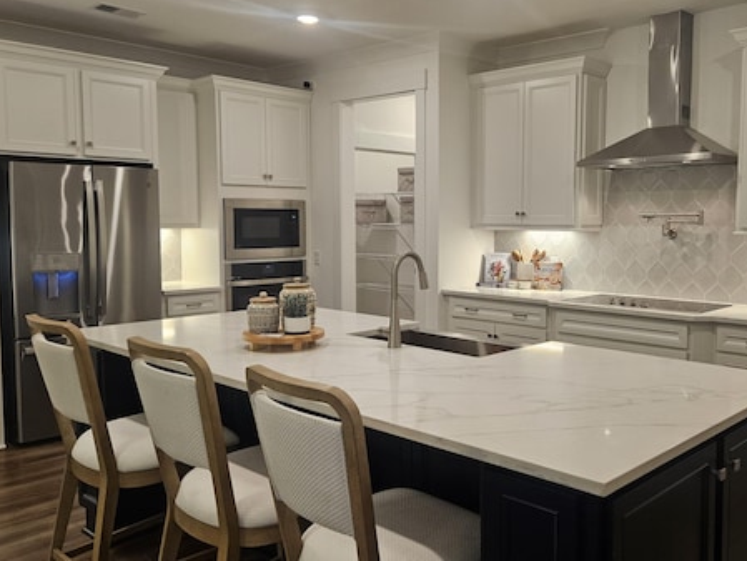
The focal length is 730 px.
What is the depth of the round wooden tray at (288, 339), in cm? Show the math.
Opposite edges: (244, 341), (323, 337)
Physical size ≈ 29.2 cm
Size in pixels = √((323 − 244)² + (341 − 337)²) = 79 px
Depth = focal length × physical size ÷ size in pixels = 730 × 29.2 ÷ 79 = 269.8 cm
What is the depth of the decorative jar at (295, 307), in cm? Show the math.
Opposite edges: (297, 281), (297, 334)
Physical size ≈ 20.0 cm
Size in pixels = 334 − 281 = 53 px
Depth = focal length × physical size ÷ size in pixels = 730 × 20.0 ÷ 53 = 275.5 cm
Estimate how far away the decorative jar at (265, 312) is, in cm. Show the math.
Opposite edges: (263, 291), (263, 333)
Physical size ≈ 16.0 cm
Size in pixels = 333 − 291 = 42 px
Depth = focal length × physical size ÷ size in pixels = 730 × 16.0 ÷ 42 = 278.1 cm
